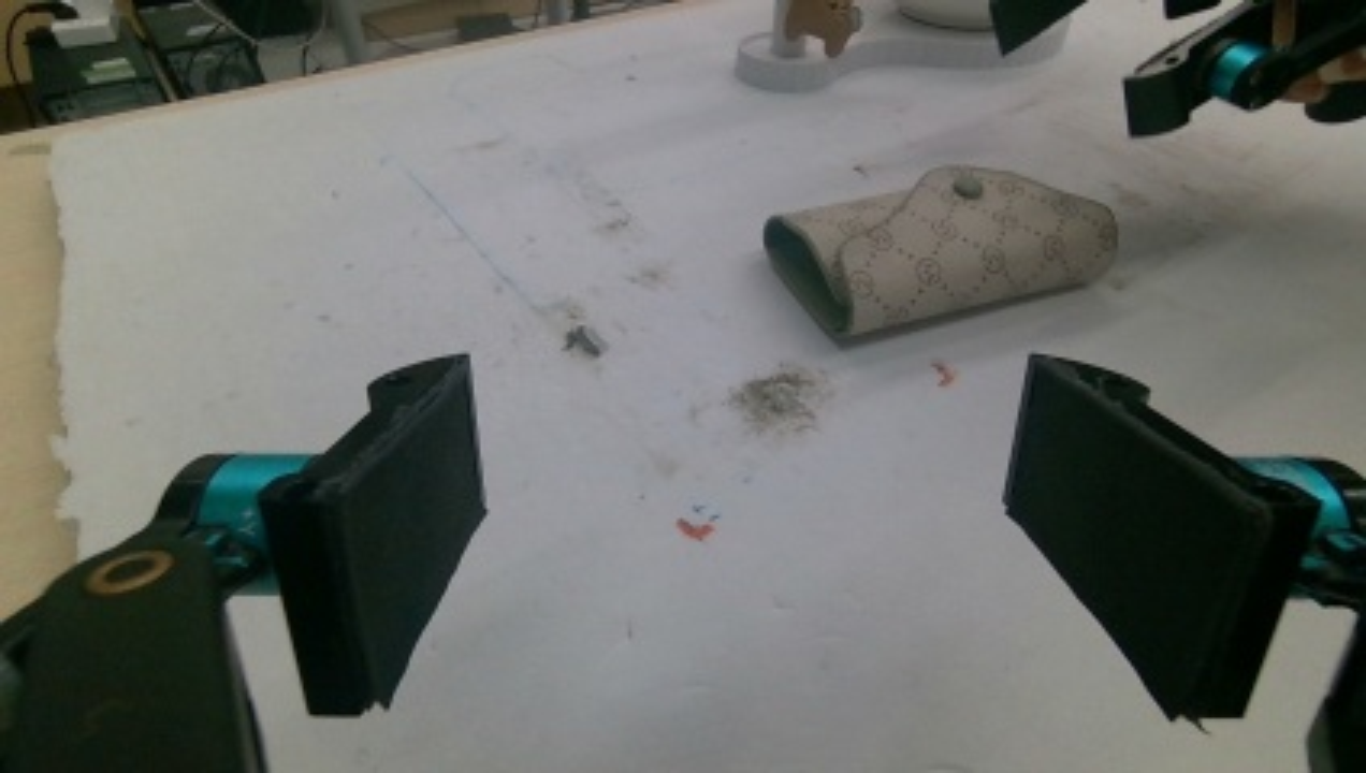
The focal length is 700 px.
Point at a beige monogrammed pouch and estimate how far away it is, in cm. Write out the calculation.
Position in the image: (974, 239)
Opposite edges: (783, 279), (1100, 205)
Size in the image = √((1100 − 783)² + (279 − 205)²) = 326 px
Actual size ≈ 11.3 cm
Distance from the camera = focal length × actual size ÷ size in the image = 700 × 11.3 ÷ 326 = 24.3 cm
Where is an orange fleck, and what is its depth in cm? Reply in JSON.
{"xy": [694, 533], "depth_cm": 17.7}
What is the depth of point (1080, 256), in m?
0.241
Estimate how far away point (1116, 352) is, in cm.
23.1
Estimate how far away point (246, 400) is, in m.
0.209
